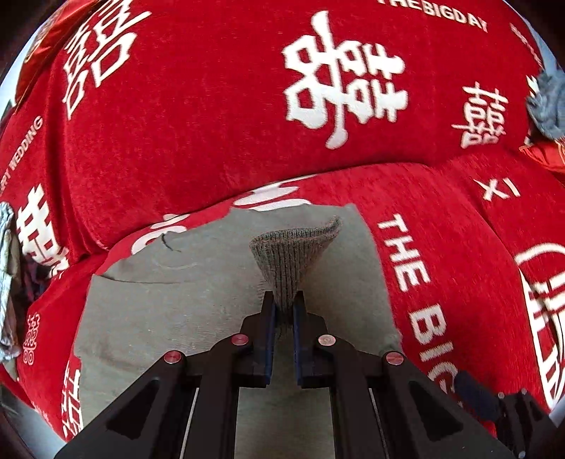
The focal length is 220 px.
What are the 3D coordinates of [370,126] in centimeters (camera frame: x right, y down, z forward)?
(12.4, -16.5, 26.5)

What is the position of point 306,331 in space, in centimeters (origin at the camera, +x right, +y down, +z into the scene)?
(0.9, 3.6, 8.3)

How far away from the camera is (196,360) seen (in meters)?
0.07

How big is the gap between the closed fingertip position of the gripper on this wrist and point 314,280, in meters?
0.07

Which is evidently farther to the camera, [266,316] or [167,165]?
[167,165]

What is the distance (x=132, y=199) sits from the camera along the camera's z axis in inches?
12.10

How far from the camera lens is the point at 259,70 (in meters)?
0.21

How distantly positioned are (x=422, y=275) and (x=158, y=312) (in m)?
0.29

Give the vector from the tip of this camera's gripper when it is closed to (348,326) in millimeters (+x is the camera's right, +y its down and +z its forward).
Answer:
(51, 34, 29)

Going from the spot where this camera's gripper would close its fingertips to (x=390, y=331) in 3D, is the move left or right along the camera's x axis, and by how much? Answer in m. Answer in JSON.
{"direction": "right", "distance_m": 0.080}

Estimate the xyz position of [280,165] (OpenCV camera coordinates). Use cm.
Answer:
(-0.6, -11.2, 31.0)

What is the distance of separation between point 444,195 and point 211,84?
14.36 inches

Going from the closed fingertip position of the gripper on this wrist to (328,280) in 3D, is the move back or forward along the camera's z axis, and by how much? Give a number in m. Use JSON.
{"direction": "forward", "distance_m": 0.065}

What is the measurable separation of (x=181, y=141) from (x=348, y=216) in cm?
24.3

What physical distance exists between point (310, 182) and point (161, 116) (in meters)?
0.25

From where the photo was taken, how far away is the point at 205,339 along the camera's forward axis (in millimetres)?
185

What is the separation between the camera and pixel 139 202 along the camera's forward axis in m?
0.32

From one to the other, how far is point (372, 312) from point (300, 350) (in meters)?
0.11

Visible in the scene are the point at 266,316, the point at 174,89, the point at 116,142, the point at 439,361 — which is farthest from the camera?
the point at 116,142

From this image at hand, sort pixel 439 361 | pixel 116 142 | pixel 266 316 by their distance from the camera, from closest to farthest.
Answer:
pixel 266 316 → pixel 439 361 → pixel 116 142

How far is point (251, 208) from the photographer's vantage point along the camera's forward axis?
31.2 centimetres

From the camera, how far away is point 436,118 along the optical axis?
0.865 ft

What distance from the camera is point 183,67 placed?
20.0 centimetres

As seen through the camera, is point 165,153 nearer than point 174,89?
No

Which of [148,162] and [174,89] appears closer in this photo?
[174,89]

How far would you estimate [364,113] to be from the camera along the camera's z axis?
0.821ft

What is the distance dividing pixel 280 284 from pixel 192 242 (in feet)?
0.74
